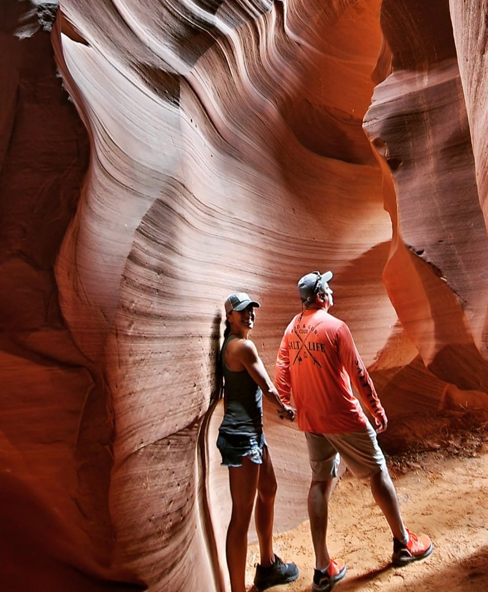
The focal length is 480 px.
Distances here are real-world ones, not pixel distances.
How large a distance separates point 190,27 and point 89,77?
1047 mm

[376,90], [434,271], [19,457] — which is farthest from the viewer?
[376,90]

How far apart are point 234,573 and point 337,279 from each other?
240 cm

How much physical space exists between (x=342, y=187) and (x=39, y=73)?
301cm

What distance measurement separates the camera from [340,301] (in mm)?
4109

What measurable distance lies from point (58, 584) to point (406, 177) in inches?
113

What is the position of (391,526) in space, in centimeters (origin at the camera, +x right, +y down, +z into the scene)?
(85, 132, 275)

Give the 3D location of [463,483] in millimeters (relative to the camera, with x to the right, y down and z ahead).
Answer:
(1712, 1469, 3746)

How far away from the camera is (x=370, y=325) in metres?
4.23

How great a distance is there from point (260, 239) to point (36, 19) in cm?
204

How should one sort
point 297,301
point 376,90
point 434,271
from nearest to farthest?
1. point 434,271
2. point 376,90
3. point 297,301

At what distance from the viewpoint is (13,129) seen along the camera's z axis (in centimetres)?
179

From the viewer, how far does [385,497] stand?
267 centimetres

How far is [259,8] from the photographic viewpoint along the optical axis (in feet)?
11.0

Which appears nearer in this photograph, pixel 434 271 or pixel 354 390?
pixel 434 271

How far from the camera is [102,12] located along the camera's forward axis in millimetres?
2287

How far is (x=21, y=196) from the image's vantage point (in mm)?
1794

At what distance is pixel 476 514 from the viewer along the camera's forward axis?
3.26 m

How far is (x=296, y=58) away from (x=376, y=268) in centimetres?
192

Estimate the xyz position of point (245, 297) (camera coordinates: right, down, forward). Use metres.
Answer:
(0.01, 0.01, 2.67)

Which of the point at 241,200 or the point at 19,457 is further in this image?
the point at 241,200

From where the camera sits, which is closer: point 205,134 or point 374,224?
point 205,134

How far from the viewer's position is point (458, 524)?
3.16m
